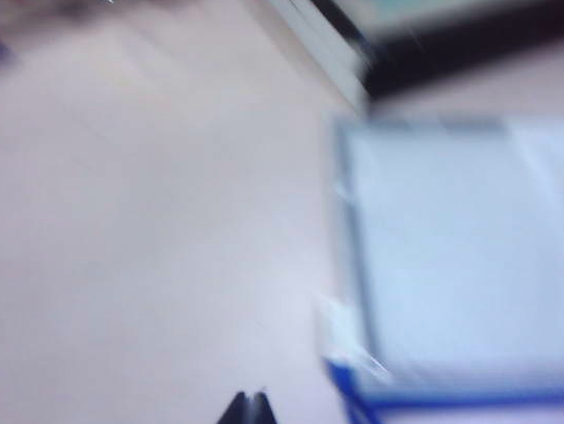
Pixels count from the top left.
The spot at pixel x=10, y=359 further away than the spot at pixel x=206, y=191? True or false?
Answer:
false
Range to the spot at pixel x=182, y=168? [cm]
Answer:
Along the camera's viewing axis, the spot at pixel x=182, y=168 is 36.1 centimeters out.
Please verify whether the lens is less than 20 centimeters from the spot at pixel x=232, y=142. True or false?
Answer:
false
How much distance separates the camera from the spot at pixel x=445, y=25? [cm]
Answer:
The spot at pixel x=445, y=25 sits 40.6 centimeters from the camera.
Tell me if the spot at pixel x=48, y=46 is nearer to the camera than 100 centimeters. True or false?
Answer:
true
